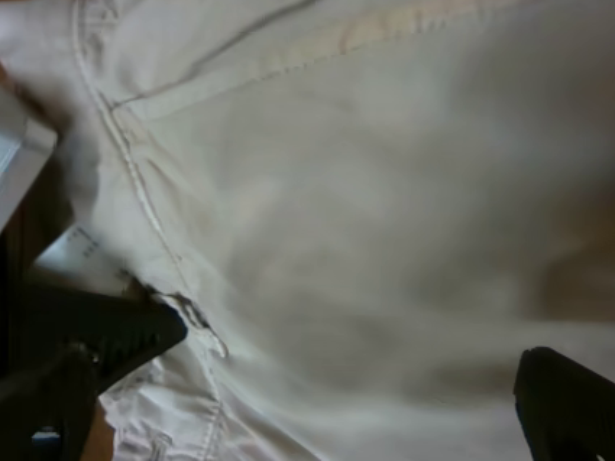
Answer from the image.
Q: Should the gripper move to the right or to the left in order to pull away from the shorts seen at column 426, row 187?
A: left
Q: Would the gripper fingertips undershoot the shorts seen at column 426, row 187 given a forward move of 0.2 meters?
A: no
